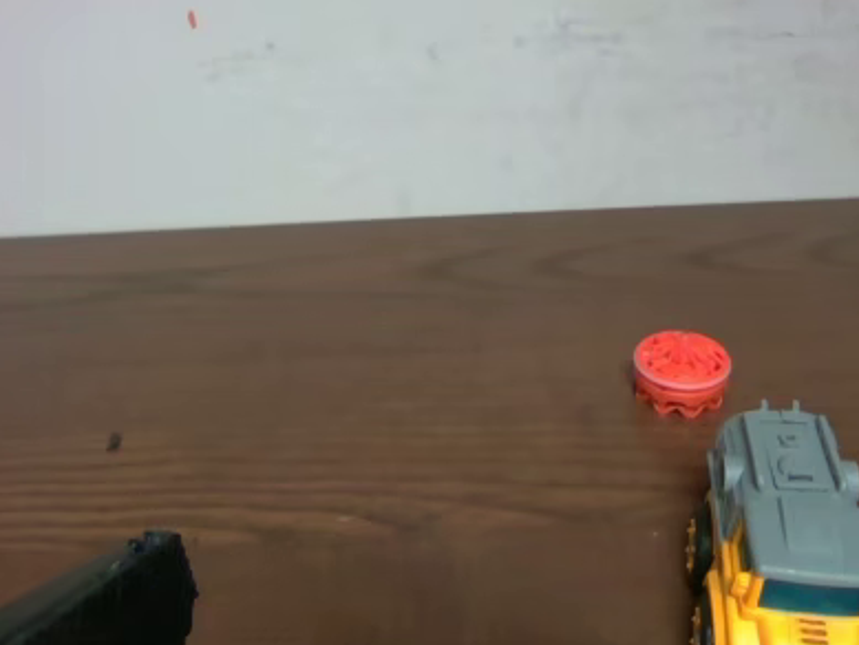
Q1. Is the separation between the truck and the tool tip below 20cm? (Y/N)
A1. Y

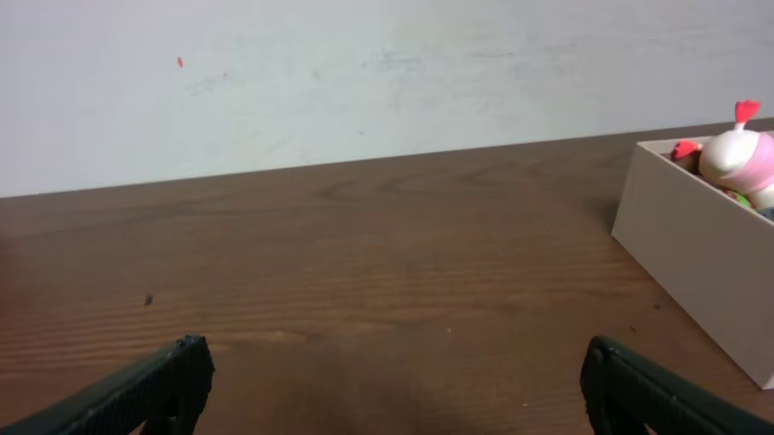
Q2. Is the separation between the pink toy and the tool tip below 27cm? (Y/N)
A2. N

